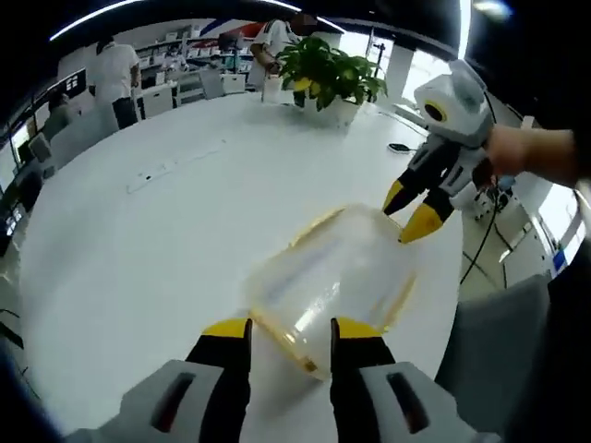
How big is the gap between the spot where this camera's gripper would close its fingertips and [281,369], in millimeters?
95

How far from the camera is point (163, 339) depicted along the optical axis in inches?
6.00

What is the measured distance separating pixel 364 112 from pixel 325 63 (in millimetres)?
662

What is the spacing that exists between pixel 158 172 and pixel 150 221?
154 millimetres

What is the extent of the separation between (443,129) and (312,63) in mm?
525

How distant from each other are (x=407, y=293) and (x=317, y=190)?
9.13 inches

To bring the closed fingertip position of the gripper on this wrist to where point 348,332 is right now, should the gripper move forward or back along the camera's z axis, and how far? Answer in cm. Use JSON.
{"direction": "back", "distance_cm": 3.9}

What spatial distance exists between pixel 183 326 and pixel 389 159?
62.7 cm

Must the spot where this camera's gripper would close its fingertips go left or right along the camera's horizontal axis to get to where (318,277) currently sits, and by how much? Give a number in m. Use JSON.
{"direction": "right", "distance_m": 0.034}

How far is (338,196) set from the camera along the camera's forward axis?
34.7 centimetres

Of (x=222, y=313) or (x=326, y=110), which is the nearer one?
(x=222, y=313)

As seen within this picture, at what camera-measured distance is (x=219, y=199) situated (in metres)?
0.30

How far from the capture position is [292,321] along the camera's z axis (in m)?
0.19

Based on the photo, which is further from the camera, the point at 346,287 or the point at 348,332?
the point at 346,287

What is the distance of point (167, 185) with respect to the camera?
1.024 ft

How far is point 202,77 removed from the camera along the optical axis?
4.820ft

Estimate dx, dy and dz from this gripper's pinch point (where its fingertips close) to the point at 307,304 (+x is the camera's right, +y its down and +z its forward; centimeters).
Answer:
(2.0, 3.4, 8.3)

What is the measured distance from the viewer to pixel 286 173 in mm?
372

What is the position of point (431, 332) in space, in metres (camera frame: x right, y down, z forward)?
(0.192, 0.144, 0.189)

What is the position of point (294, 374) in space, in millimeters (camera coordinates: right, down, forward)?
(2, 144, 154)

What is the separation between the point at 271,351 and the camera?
16.8 cm

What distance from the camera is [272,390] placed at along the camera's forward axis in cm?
14.0

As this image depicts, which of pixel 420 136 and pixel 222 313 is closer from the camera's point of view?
pixel 222 313

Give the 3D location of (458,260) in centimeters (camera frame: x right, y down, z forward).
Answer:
(33.5, 6.5, 28.3)

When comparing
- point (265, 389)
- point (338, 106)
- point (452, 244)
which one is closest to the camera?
point (265, 389)

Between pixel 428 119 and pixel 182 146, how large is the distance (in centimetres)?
51.7

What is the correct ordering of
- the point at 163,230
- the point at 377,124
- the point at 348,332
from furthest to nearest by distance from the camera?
the point at 377,124 > the point at 163,230 > the point at 348,332
